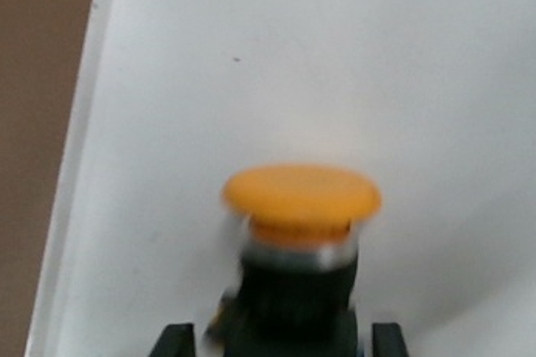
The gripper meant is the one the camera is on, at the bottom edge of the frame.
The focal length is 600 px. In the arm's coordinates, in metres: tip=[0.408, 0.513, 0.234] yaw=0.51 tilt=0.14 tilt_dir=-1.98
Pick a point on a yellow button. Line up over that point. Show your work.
Yellow button: at (299, 225)
Going straight down, the gripper lands at: (281, 352)
Gap right in the image ≈ 0.006 m
Gap up in the image ≈ 0.037 m
Image right, in the arm's axes = (cos(yaw), sin(yaw)) = (cos(0.51), sin(0.51)) = (0.873, 0.488)
Image up, in the arm's axes = (-sin(yaw), cos(yaw)) = (-0.488, 0.873)
Move = gap right × image right + gap up × image up = 0.006 × (0.873, 0.488) + 0.037 × (-0.488, 0.873) = (-0.013, 0.035) m
Target = tip + move = (0.408, 0.513) + (-0.013, 0.035) = (0.395, 0.548) m
Length of the move = √((-0.013)² + 0.035²) = 0.037 m
Lined up to begin with (within 0.02 m)? 0.037 ≥ 0.02, so no
